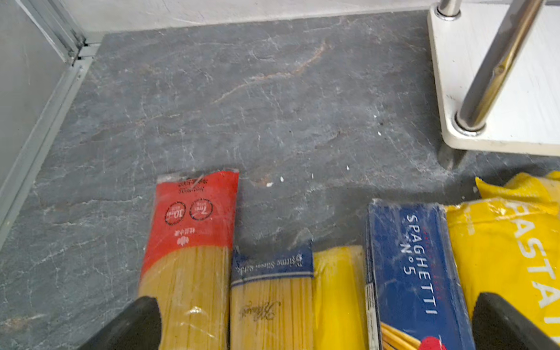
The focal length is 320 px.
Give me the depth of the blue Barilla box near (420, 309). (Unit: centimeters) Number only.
22.0
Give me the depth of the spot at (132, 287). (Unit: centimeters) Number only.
32.7
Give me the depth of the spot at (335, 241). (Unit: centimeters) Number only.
31.5
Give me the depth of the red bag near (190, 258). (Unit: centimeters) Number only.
29.3
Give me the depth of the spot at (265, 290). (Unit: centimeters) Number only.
27.2
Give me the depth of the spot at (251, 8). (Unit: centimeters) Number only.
50.1
